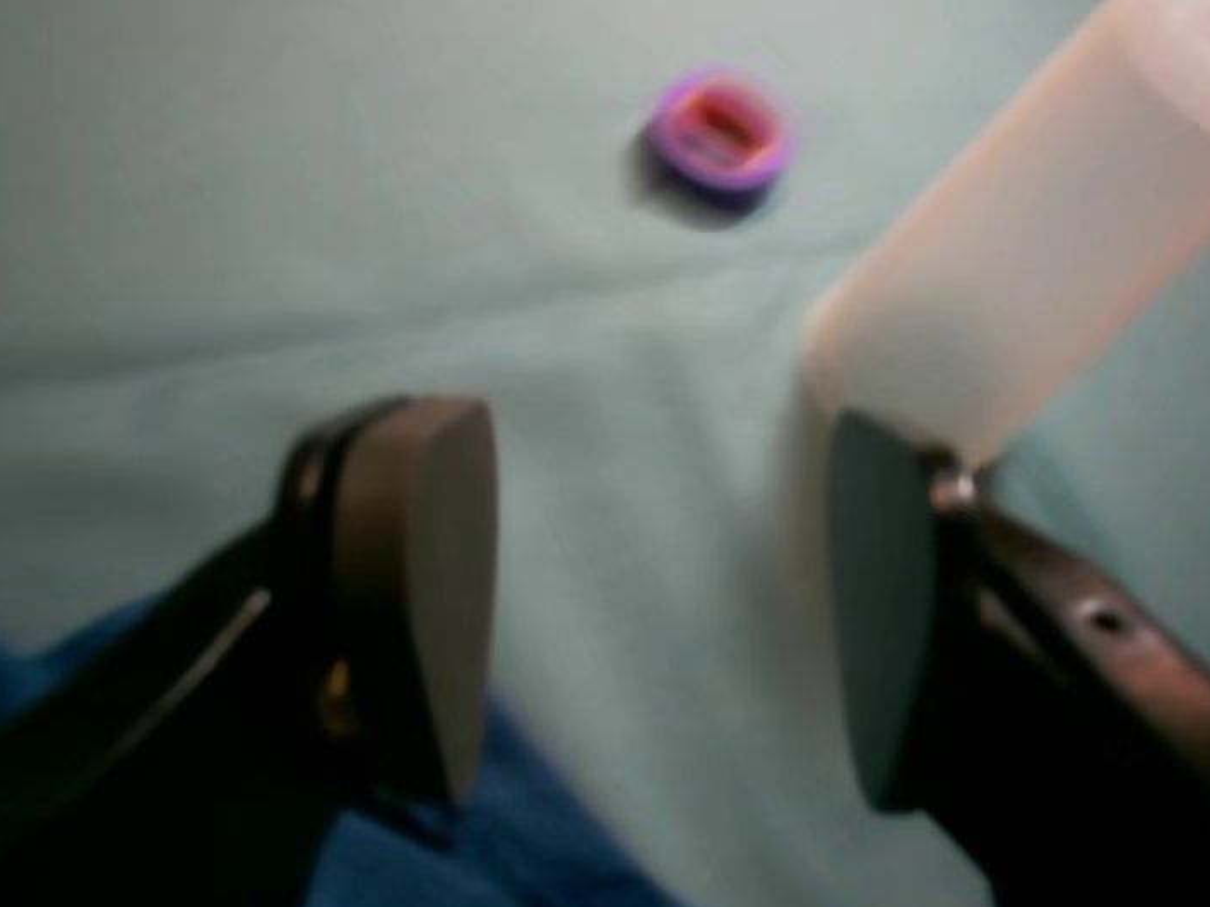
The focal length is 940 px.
Q1. Pick the nearer of the white cylinder at (x=1180, y=98) and the purple tape roll at (x=716, y=132).
(A) the purple tape roll (B) the white cylinder
A1. (B)

Q2. Tell me how wide the purple tape roll at (x=716, y=132) is.
(A) 48 millimeters (B) 26 millimeters (C) 14 millimeters
A2. (A)

